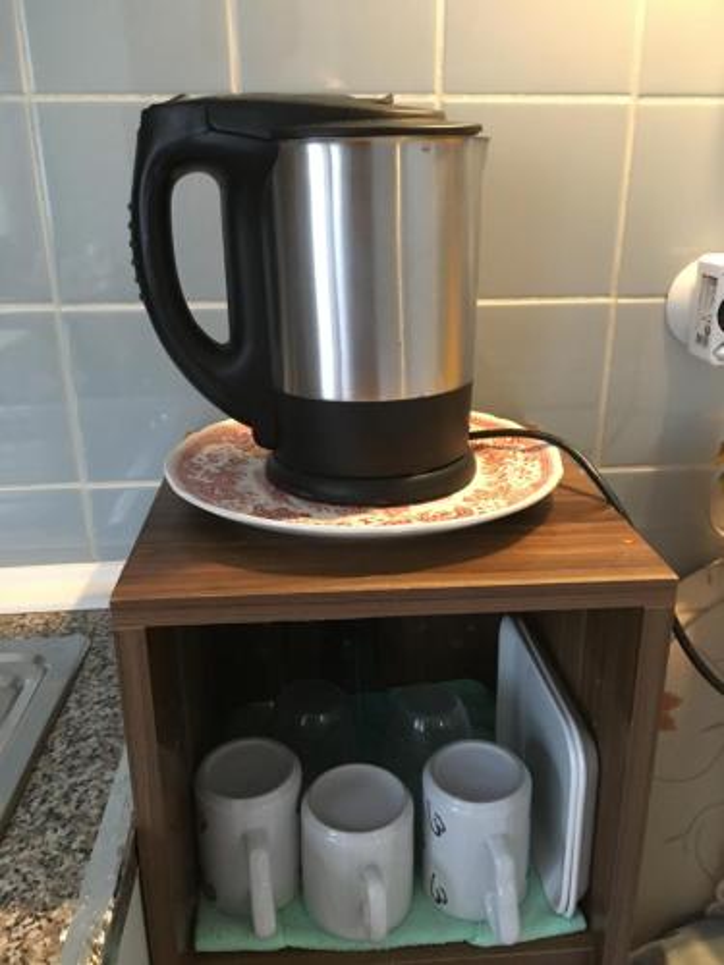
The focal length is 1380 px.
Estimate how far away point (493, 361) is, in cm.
103.4
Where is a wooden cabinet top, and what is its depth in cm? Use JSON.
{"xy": [387, 568], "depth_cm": 78.5}
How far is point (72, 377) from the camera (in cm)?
101.9
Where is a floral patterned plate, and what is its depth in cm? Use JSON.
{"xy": [263, 506], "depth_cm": 83.7}
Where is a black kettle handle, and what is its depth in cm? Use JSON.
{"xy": [242, 259], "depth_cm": 82.0}
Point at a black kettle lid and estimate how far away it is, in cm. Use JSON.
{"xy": [315, 114], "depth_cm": 77.8}
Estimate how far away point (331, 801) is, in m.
0.892
